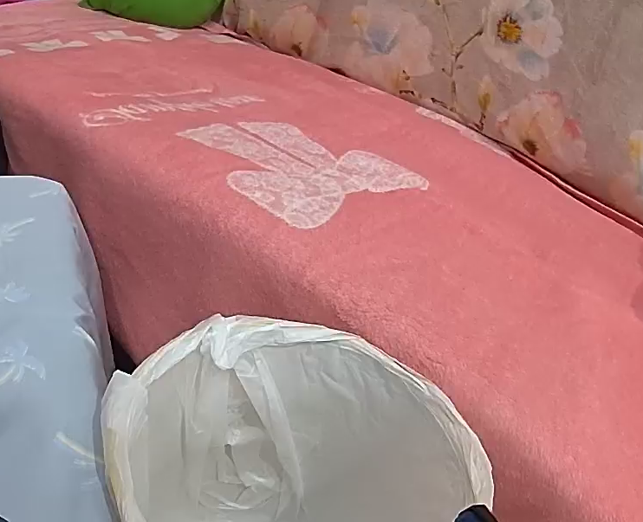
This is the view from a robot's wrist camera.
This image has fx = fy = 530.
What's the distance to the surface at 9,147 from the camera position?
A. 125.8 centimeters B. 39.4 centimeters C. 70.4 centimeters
C
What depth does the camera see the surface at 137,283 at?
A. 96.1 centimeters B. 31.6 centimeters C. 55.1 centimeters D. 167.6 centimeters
C
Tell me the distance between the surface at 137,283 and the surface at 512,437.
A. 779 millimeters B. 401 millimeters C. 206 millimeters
B
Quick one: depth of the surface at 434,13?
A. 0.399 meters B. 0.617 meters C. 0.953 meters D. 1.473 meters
C
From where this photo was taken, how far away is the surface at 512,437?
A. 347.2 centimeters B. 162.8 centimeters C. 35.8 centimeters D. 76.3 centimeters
C
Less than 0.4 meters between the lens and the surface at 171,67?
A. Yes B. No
B
